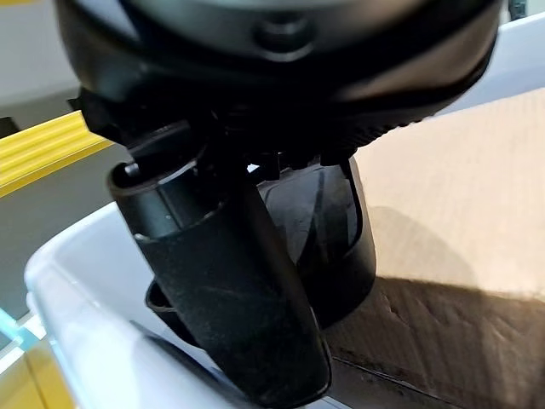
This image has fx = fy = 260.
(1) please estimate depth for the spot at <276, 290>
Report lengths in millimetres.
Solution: 67 mm
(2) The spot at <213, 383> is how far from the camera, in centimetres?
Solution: 7.9 cm
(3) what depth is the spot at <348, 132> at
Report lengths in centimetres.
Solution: 6.4 cm
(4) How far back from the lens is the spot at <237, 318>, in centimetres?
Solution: 6.7 cm
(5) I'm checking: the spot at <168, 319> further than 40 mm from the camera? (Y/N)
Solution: Y
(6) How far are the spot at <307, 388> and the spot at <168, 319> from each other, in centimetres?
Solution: 4.9 cm
